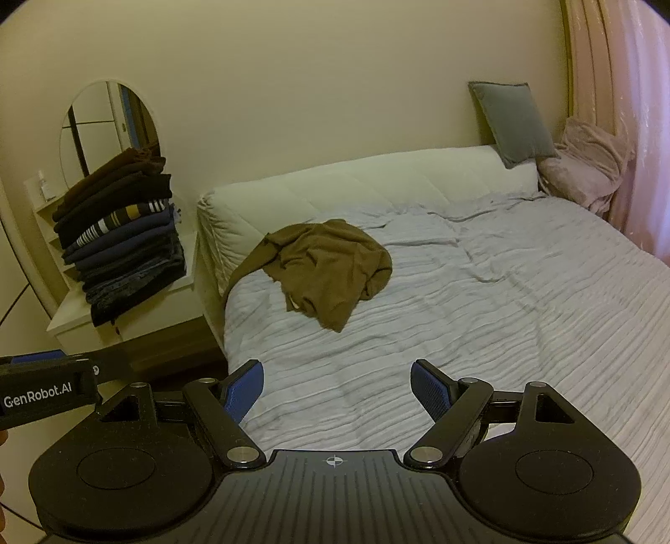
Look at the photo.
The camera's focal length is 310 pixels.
For this image, is the camera closer to the bed at x=523, y=334 or not, when compared with the spot at x=506, y=385? (Y/N)
N
Report the depth value at the spot at x=564, y=305. Round it.
The depth is 67 centimetres.
What's the distance to the spot at x=122, y=523 from the camera position? Round it.
3 centimetres, roughly.
Check whether the distance from the camera to the spot at x=380, y=168 is below 50 centimetres. (Y/N)
N
Distance between the spot at x=380, y=168 and the bed at x=523, y=334 please
Round it.
My estimate is 72 centimetres.
Estimate the distance from the camera to the spot at x=421, y=324. Round it.
I'd say 68 centimetres.
what's the real distance the spot at x=167, y=237 to the spot at x=391, y=413
Round it.
My estimate is 68 centimetres.
closer to camera: the spot at x=391, y=413 or the spot at x=167, y=237?
The nearer one is the spot at x=391, y=413.
